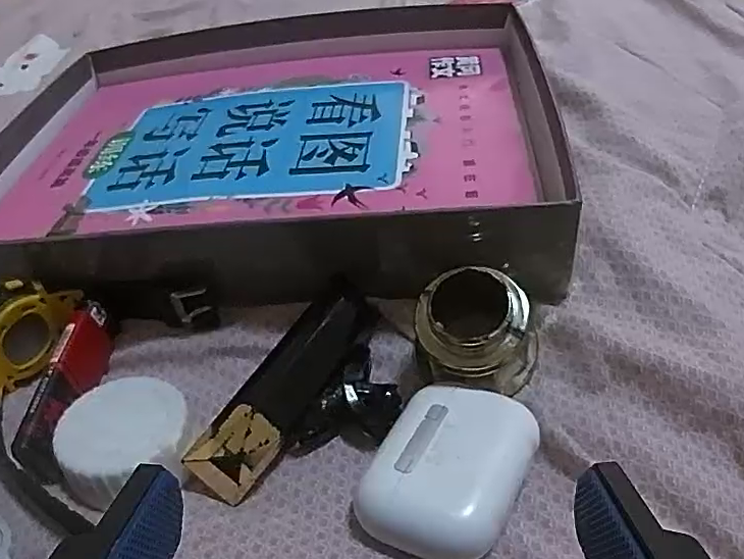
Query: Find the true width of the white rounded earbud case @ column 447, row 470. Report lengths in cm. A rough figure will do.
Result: 4
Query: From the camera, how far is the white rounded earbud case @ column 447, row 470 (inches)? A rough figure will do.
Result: 7
